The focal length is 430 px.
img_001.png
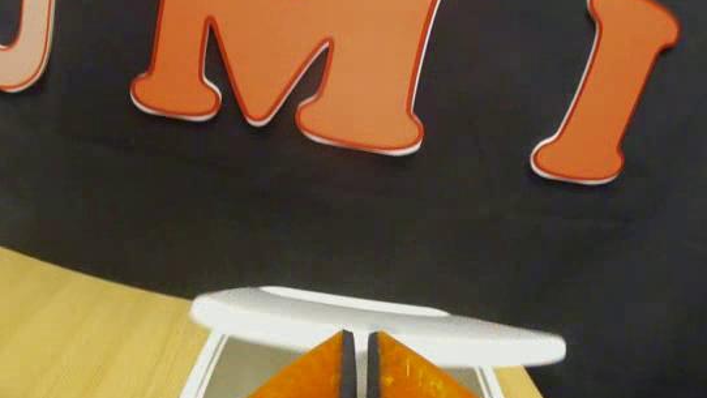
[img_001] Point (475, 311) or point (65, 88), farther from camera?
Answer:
point (475, 311)
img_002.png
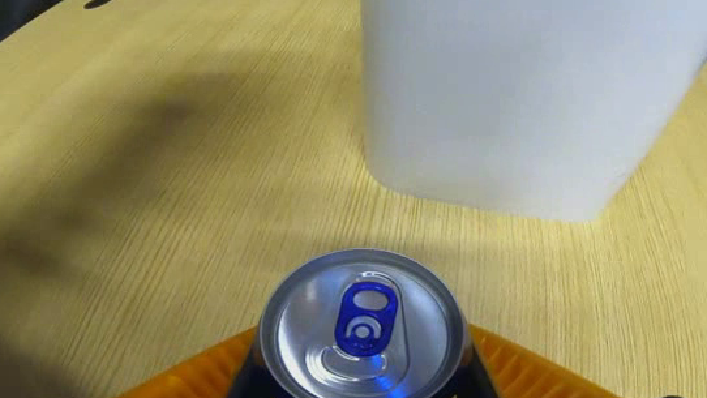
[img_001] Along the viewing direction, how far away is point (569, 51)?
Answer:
445 millimeters
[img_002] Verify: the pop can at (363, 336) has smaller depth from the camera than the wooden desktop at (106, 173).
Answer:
yes
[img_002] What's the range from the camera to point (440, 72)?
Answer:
192 millimeters
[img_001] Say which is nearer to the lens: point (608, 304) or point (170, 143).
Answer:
point (170, 143)
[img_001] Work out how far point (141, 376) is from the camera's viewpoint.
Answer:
501 millimeters
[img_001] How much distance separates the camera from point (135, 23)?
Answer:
430 millimeters
